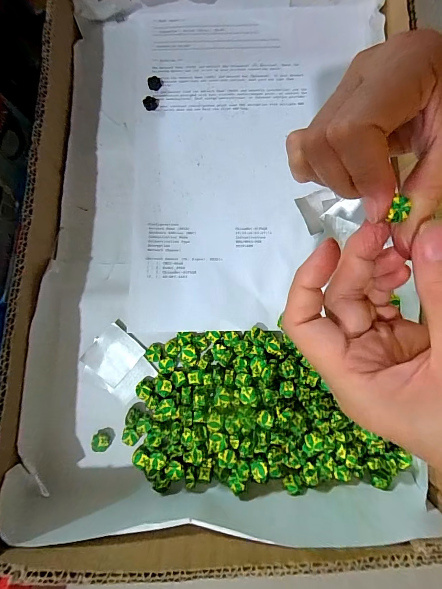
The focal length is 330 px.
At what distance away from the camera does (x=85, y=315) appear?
0.843 ft

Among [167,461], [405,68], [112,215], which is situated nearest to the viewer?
[405,68]

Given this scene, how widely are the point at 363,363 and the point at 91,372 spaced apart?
19.2cm

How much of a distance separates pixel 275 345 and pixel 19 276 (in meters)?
0.182

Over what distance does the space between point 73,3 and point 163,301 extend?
0.271m

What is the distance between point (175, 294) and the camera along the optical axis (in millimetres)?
258

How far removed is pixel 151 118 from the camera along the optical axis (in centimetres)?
27.3

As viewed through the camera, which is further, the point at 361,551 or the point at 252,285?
the point at 252,285

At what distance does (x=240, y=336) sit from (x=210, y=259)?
6.5 centimetres

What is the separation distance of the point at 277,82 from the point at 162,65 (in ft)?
0.356

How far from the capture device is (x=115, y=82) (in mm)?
273

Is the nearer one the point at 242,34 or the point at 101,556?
the point at 101,556

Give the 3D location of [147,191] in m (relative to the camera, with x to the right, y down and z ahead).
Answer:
(-0.064, -0.089, 0.272)

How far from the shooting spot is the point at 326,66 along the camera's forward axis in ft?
0.924

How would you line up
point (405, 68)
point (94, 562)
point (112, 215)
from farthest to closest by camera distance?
point (112, 215) → point (94, 562) → point (405, 68)

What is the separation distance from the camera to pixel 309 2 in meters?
0.277

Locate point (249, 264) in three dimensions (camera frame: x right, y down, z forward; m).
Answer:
(0.023, -0.026, 0.270)

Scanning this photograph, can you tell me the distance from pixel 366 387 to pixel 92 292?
206mm

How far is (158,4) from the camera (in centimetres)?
27.4

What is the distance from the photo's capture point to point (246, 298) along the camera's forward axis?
0.264 metres

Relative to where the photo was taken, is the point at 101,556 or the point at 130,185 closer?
the point at 101,556

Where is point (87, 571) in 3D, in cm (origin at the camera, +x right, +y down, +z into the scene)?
(-7.2, 14.5, 19.2)

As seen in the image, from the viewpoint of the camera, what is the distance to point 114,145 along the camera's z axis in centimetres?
27.2
